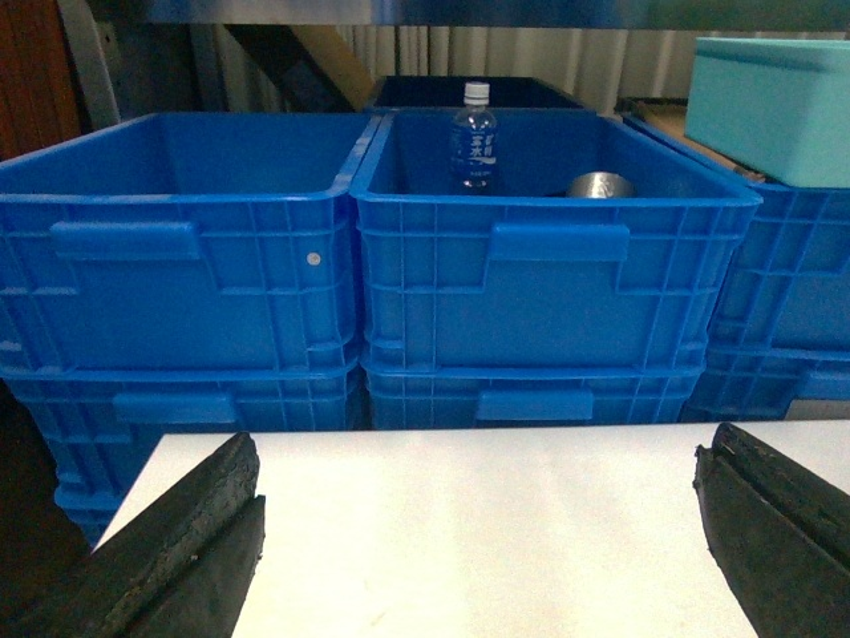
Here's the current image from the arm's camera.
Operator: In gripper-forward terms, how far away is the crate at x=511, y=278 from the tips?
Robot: 320 mm
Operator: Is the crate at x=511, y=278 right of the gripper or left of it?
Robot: right
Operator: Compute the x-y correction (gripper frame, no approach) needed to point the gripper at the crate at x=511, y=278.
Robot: right by 53 mm, down by 113 mm
